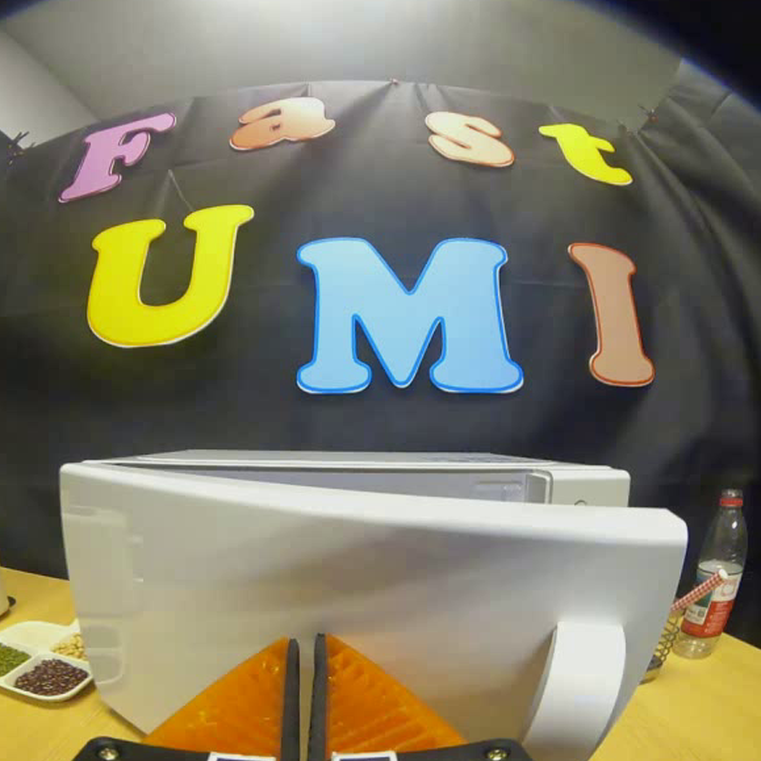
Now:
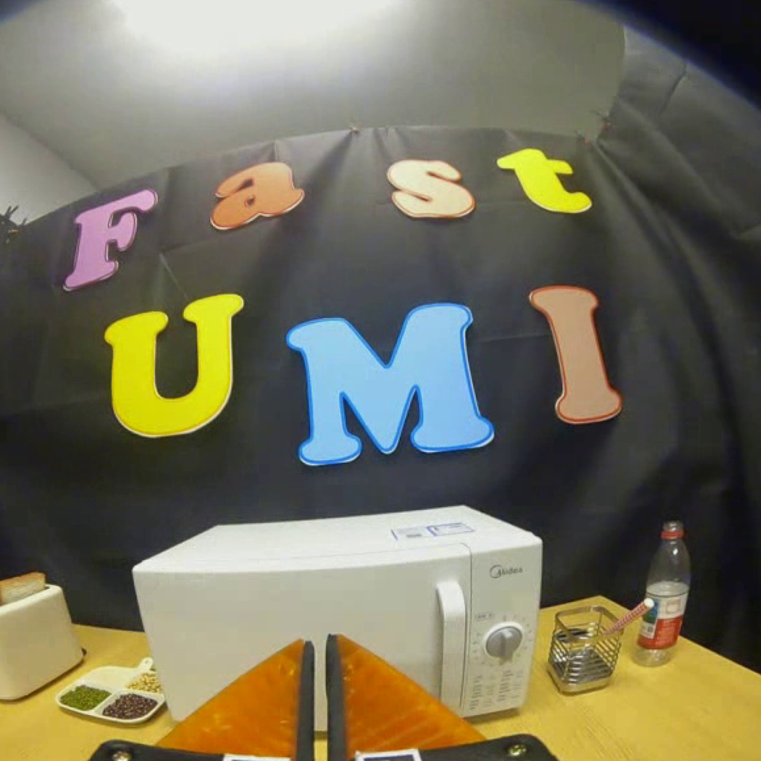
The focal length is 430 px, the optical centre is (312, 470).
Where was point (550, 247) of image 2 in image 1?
[589, 209]
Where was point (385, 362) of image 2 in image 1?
[408, 288]
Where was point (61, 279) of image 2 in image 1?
[58, 192]
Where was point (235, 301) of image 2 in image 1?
[245, 212]
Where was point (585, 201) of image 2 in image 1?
[626, 177]
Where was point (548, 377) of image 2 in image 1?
[583, 331]
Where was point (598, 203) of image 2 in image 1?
[638, 181]
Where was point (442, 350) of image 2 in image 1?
[472, 284]
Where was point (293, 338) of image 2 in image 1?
[305, 254]
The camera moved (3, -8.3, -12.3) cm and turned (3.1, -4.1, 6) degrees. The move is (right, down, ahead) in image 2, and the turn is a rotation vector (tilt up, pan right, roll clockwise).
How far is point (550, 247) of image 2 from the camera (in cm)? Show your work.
In image 1: (589, 209)
Lens distortion: too large to triangulate
Estimated depth ≈ 66.4 cm
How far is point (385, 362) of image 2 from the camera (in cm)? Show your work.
In image 1: (408, 288)
Lens distortion: too large to triangulate
Estimated depth ≈ 71.9 cm
